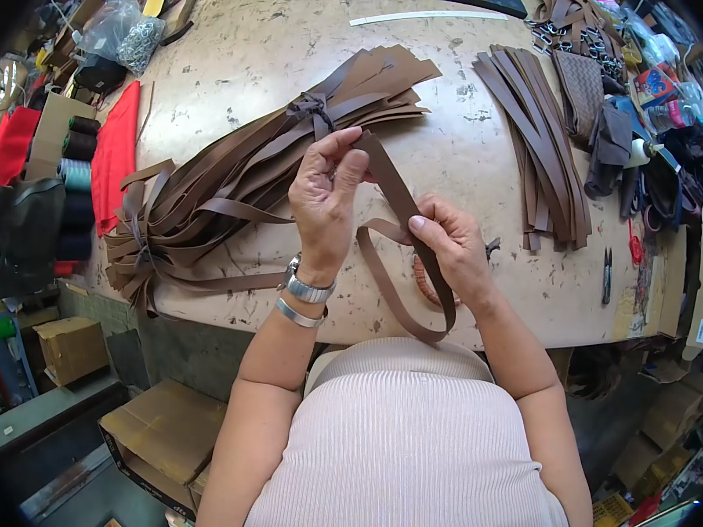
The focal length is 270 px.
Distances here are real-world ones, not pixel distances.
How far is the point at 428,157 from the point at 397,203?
0.584 ft

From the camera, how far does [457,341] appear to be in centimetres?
36.2

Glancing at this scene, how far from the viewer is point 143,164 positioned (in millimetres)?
405

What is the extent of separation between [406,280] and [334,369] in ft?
0.519

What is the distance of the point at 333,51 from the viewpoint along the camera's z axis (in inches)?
13.63

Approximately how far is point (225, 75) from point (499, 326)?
22.80 inches

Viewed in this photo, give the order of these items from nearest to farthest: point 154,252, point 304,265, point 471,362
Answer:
point 304,265 < point 471,362 < point 154,252

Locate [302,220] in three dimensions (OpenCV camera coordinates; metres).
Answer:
(-0.038, -0.033, 0.207)

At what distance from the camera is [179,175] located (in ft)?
1.181

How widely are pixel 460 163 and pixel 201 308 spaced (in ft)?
1.544

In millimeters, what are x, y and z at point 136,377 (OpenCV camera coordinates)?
(-1569, 823, 1359)

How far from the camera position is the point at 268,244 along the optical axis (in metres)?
0.386

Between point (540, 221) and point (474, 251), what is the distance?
21.6 cm

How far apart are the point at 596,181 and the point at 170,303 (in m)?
0.777

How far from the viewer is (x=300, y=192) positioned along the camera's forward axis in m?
0.197

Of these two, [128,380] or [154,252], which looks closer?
[154,252]

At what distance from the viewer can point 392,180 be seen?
0.697 feet

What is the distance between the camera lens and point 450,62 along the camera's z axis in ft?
1.072

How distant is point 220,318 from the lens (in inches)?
15.81

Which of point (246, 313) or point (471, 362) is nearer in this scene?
point (471, 362)

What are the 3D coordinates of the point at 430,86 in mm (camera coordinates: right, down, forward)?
(119, -273, 338)

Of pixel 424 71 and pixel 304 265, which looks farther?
pixel 424 71

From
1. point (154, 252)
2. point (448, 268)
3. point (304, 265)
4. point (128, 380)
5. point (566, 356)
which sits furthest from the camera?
point (128, 380)
